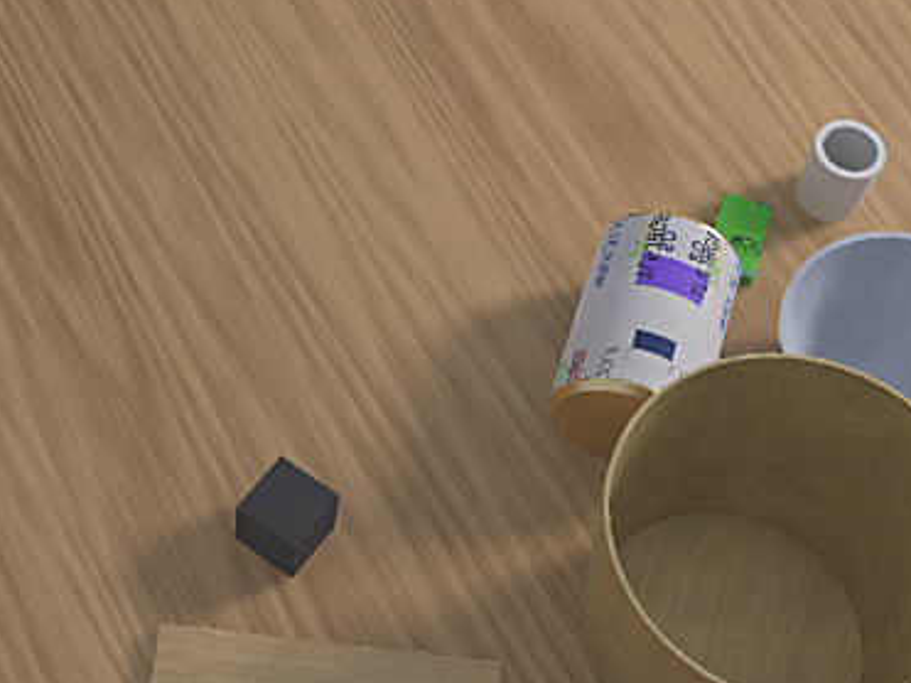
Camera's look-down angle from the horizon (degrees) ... 58
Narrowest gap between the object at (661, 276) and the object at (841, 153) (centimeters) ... 8
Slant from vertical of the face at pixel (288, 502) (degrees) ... 90
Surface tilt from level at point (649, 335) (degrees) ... 2
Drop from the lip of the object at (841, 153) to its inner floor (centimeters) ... 4
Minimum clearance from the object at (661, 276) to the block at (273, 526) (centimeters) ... 12
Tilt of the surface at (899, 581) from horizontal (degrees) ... 82
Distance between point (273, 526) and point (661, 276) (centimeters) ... 23
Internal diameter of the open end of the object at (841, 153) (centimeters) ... 3
